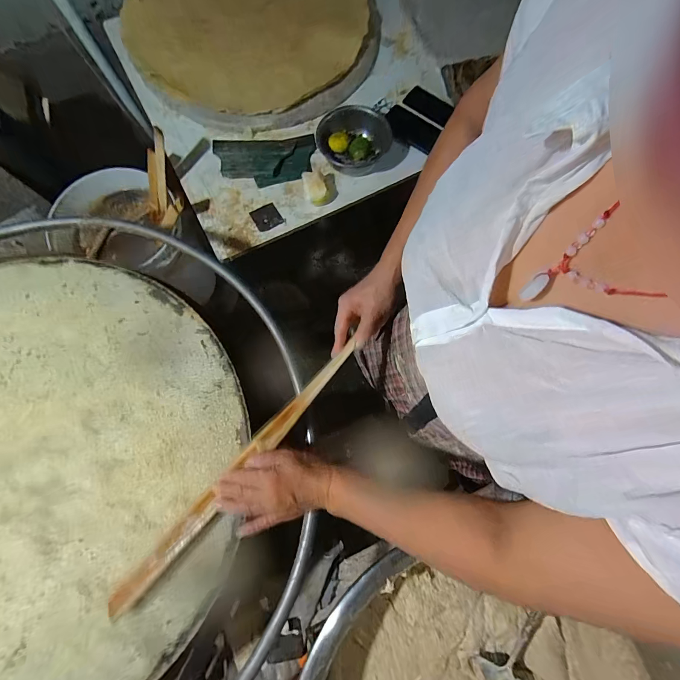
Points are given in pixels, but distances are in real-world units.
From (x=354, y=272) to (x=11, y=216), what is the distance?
1110mm

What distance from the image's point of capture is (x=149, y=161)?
2.495ft

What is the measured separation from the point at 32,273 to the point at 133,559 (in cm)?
45.4

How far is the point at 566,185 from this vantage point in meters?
0.194

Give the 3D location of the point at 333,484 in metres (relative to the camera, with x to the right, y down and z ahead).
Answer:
(-0.008, 0.174, 0.408)

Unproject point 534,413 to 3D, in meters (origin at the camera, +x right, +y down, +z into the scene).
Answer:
(0.123, 0.046, 0.214)

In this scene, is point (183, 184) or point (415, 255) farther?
point (183, 184)

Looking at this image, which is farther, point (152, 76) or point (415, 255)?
point (152, 76)

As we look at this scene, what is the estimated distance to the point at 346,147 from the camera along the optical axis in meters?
0.786

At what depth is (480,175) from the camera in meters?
0.244

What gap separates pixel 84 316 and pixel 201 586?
0.422m

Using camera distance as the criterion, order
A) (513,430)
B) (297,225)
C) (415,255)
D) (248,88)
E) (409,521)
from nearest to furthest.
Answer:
(513,430) → (415,255) → (409,521) → (297,225) → (248,88)

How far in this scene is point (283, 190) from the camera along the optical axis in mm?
796

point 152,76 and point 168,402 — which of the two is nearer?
point 168,402

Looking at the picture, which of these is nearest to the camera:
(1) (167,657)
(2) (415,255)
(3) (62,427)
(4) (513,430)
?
(4) (513,430)

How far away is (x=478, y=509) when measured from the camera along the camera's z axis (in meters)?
0.327

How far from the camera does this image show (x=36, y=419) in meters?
0.481

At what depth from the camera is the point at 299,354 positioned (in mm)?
1316

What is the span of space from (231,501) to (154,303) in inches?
12.55

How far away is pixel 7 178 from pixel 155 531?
868 mm

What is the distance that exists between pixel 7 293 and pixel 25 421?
20.7 cm

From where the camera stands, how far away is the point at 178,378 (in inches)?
19.67

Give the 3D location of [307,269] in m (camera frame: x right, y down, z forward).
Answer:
(-0.136, -0.299, 1.433)
